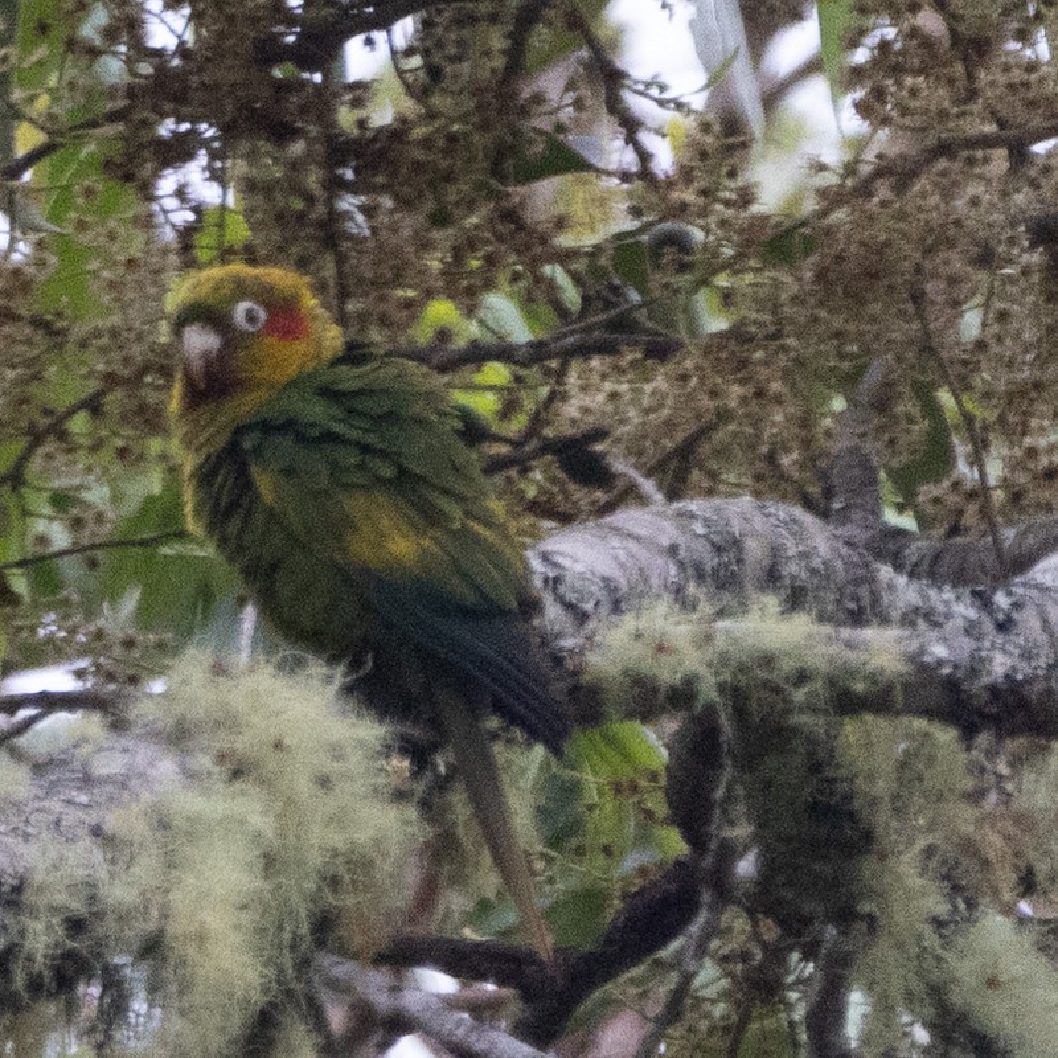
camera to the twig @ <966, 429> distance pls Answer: roughly 29.5 in
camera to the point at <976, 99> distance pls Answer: roughly 29.7 in
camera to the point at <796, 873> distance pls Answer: roughly 28.0 in
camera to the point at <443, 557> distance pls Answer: roughly 28.8 in
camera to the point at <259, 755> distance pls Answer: roughly 23.2 in
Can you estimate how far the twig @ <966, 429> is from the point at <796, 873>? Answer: roughly 5.7 in
